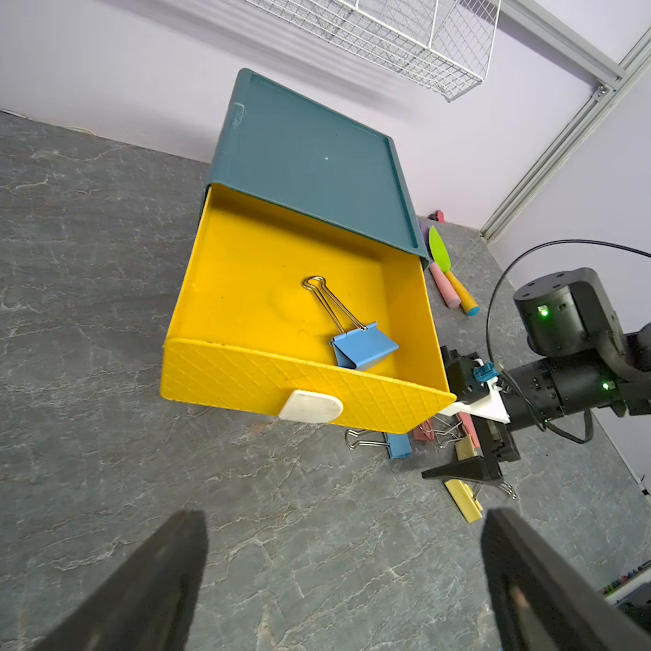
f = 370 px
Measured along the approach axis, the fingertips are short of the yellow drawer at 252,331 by 17.3 centimeters.
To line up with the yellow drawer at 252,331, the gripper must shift left.
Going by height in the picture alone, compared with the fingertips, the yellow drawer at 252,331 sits higher.
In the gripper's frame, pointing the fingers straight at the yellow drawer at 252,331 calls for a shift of 6.2 centimeters to the left and 3.9 centimeters down.
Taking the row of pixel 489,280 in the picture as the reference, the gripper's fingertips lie below it.
